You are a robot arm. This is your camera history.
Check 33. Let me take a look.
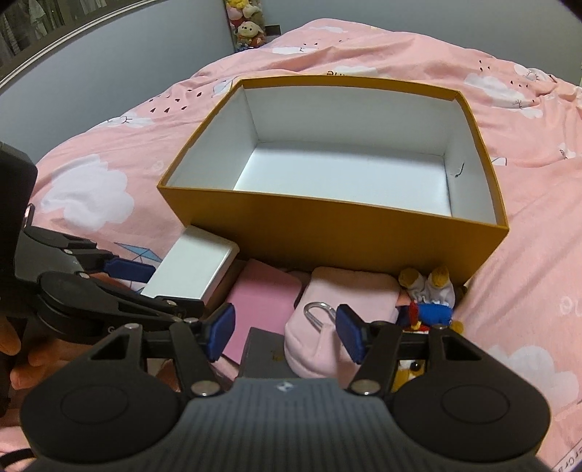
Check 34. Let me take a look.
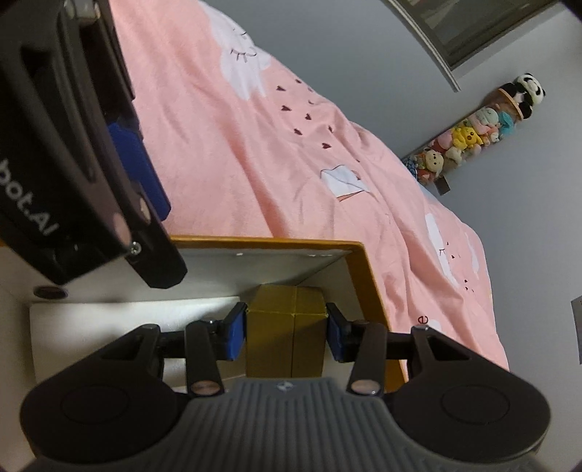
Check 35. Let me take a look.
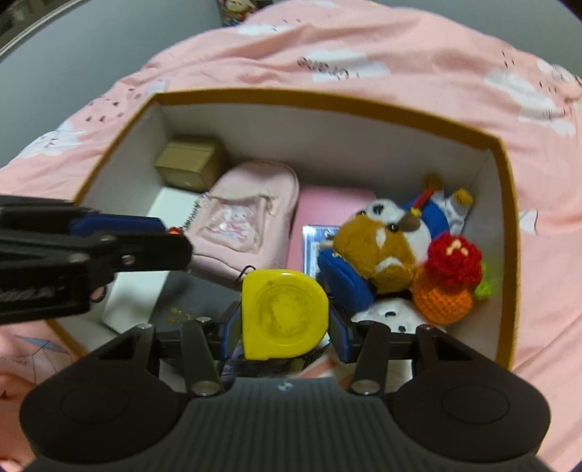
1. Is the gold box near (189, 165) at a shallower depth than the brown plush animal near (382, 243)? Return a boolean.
False
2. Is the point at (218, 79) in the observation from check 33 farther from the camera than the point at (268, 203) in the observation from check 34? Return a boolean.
True
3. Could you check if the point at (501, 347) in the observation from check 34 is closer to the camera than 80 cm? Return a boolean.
True
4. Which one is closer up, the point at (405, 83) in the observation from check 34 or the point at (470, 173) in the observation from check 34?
point at (405, 83) in the observation from check 34
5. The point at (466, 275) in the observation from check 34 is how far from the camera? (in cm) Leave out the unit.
61.8
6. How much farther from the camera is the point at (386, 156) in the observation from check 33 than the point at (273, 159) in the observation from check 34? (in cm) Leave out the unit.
10.3
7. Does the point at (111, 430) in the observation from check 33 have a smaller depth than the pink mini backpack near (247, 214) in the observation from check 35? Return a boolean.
True
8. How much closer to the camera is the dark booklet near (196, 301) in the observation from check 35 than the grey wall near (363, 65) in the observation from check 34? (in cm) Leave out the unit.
92.2
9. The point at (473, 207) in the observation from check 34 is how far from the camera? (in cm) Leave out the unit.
150.2
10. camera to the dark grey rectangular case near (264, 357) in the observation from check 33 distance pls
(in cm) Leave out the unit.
19.3
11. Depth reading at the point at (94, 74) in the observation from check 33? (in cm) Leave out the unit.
88.3
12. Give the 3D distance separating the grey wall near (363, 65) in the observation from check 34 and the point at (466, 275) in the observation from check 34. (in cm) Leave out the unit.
111.0
